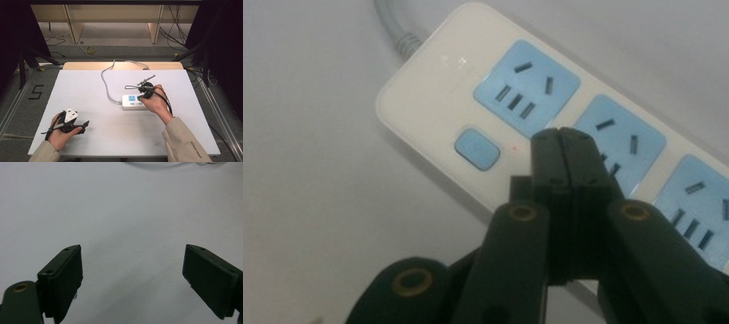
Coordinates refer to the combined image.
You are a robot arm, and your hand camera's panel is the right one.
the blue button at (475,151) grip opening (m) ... 0.011
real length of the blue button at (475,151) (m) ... 0.018
